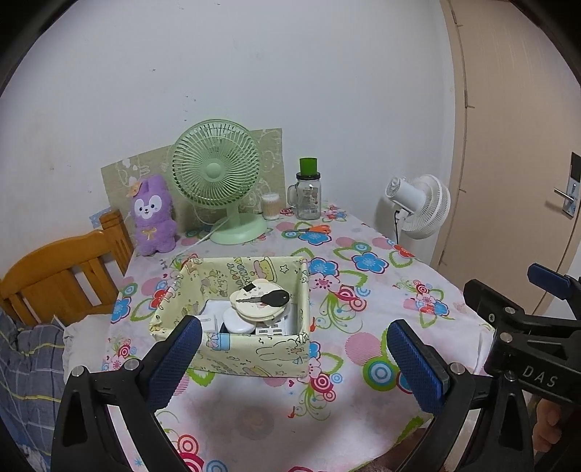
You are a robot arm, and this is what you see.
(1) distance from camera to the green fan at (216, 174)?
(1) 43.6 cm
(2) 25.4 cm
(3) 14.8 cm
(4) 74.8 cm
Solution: 1
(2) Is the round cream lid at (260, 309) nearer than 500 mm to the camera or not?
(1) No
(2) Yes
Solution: 2
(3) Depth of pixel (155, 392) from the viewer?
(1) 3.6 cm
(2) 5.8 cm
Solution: 2
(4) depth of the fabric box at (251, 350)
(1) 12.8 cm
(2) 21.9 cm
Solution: 2
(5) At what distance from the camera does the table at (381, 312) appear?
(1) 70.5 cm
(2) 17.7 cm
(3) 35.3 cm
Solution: 3
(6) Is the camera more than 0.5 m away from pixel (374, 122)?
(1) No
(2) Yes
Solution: 2
